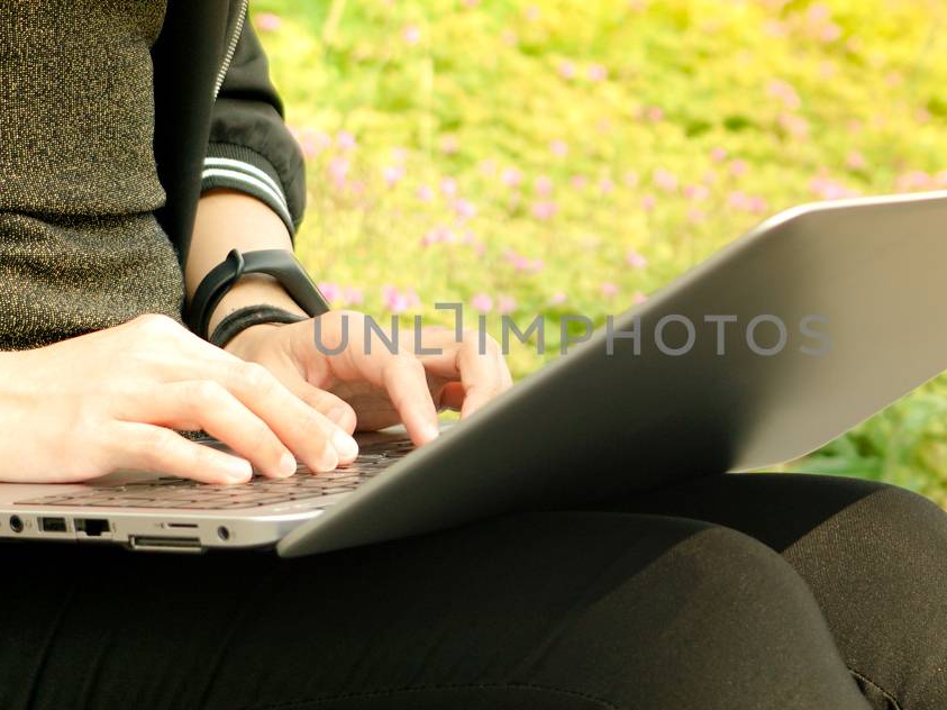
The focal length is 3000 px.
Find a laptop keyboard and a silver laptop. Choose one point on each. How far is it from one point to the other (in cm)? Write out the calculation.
Laptop keyboard: pixel (233, 493), depth: about 112.1 cm
Silver laptop: pixel (639, 374), depth: about 105.3 cm
Difference in the image plane: about 15.7 cm
Depth difference = 112.1 - 105.3 = 6.8 cm
Total distance = sqrt(difference in the image plane^2 + depth difference^2) = sqrt(15.7^2 + 6.8^2) = 17.1 cm
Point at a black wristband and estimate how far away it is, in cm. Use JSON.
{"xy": [254, 266], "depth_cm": 146.1}
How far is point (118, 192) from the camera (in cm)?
133.7
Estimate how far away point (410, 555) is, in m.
1.11
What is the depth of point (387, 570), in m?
1.11
